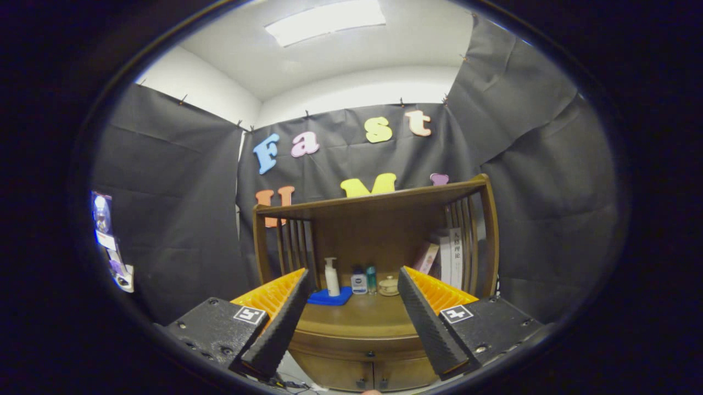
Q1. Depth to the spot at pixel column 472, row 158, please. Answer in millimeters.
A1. It's 985 millimeters away.

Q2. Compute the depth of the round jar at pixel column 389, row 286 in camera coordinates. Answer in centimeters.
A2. 54.9 centimeters.

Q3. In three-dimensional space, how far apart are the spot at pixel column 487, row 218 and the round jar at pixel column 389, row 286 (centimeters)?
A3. Roughly 43.4 centimeters in a straight line.

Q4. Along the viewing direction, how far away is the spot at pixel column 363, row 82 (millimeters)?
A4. It's about 1881 millimeters away.

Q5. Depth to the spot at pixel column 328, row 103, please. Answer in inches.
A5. 74.2 inches, roughly.

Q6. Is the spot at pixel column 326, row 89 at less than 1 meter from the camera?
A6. Nope.

